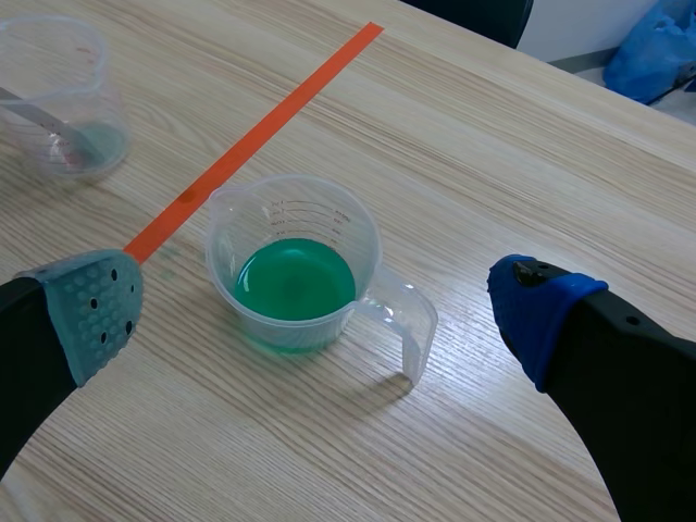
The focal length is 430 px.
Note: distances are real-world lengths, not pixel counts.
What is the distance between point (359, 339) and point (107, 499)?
6.81 inches

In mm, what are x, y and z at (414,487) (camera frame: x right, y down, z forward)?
(36, 137, 253)

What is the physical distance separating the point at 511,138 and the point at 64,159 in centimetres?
38.6

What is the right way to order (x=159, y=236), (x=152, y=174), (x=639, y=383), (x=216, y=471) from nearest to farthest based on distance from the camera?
(x=639, y=383)
(x=216, y=471)
(x=159, y=236)
(x=152, y=174)

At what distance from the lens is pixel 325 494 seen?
0.809ft

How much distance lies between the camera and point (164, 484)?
24.1 cm

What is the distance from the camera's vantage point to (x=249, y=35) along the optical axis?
452 mm

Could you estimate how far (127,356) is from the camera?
0.27 m

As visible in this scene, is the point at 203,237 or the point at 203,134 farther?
the point at 203,134

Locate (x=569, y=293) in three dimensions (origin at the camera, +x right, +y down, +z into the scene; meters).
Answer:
(0.042, 0.007, 0.084)

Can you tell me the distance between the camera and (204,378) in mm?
272

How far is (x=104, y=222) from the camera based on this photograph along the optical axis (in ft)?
1.05

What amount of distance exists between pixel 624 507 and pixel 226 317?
25.9cm

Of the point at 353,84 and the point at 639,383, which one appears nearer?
the point at 639,383

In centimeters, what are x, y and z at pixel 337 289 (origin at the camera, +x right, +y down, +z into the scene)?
(-1.1, 2.0, 27.9)

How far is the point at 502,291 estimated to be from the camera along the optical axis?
10.7 cm

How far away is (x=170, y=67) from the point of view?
41.5cm

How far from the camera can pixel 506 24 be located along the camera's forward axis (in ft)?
1.63

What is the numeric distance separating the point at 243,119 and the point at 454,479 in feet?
1.10

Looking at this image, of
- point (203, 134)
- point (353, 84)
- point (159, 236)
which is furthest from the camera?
point (353, 84)

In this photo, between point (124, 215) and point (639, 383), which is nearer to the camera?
point (639, 383)

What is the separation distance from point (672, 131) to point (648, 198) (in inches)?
4.52

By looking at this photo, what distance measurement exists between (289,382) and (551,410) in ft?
0.58
